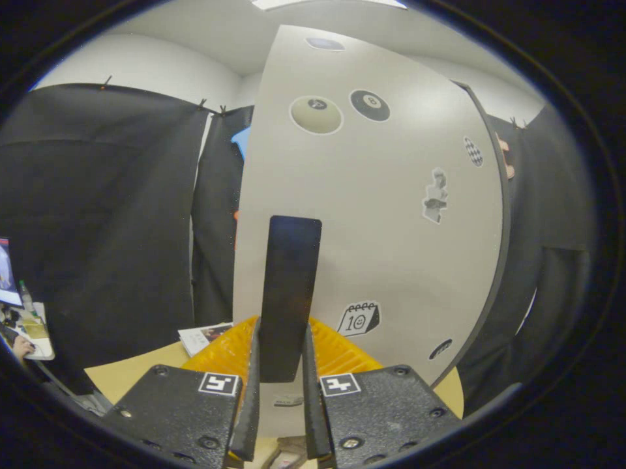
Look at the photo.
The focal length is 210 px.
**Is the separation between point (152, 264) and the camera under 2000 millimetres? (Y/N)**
Y

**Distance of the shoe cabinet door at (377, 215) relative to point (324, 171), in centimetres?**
5.4

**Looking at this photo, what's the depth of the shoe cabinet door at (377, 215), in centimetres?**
15.7

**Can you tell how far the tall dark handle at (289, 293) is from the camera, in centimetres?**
11.6

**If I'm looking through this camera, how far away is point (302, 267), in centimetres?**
11.7

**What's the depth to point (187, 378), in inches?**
2.0

